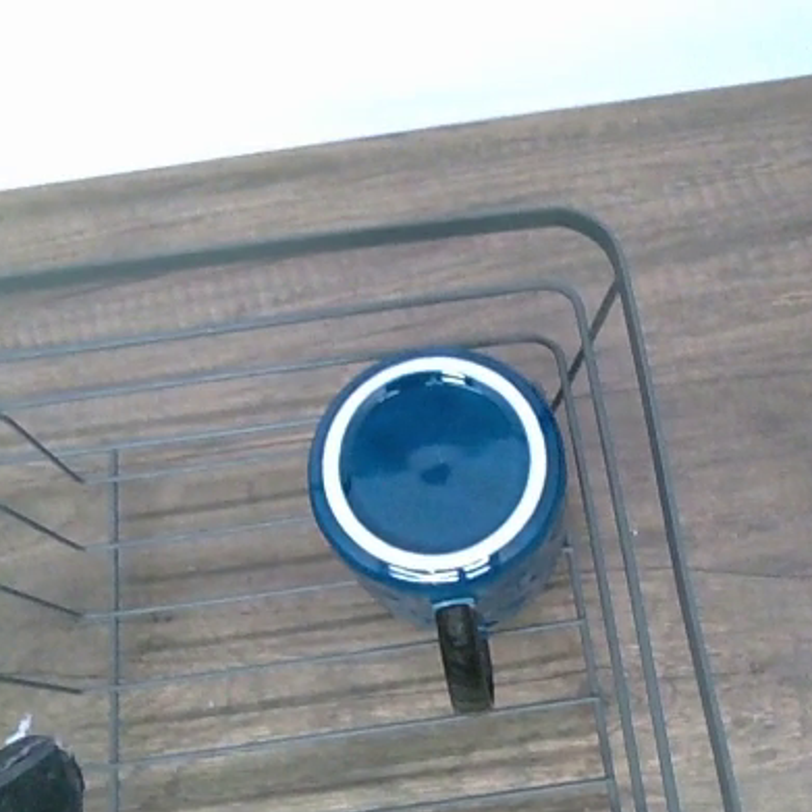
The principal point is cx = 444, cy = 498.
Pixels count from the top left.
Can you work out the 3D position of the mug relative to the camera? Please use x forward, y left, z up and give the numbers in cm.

(25.4, 0.2, 1.5)

